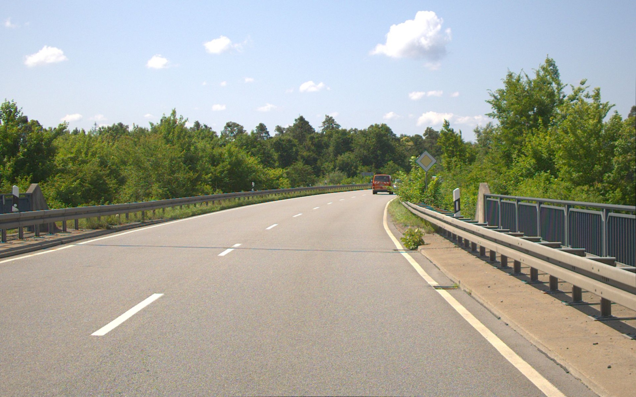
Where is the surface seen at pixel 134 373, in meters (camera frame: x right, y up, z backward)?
(-1.41, -1.39, -8.87)

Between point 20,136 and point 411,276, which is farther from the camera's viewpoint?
point 20,136

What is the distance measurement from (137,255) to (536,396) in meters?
15.6

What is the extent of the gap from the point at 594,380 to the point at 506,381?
71cm

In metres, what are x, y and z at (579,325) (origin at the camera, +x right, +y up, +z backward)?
(2.64, -1.30, -11.39)

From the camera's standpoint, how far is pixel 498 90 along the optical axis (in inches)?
1859

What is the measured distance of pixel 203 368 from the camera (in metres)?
9.22

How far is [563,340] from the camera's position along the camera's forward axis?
10398 millimetres

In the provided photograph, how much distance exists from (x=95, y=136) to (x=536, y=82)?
31.5 meters

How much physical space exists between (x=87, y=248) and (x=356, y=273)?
27.3ft

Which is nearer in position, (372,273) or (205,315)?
(205,315)

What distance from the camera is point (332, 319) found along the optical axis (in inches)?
497

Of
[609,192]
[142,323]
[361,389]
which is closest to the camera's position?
[361,389]

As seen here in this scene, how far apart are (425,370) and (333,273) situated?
9.69 meters

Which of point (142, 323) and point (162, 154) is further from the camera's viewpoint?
point (162, 154)

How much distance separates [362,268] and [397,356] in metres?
9.80

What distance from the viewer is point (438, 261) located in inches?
848

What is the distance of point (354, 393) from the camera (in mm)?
8210

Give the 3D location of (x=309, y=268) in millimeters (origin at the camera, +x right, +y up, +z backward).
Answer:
(-116, -1280, -19653)

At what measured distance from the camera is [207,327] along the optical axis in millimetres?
11726

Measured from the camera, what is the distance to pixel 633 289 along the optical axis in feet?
29.6

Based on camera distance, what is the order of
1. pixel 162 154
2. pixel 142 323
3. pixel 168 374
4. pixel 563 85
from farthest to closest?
pixel 162 154 → pixel 563 85 → pixel 142 323 → pixel 168 374

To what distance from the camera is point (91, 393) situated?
8.14m
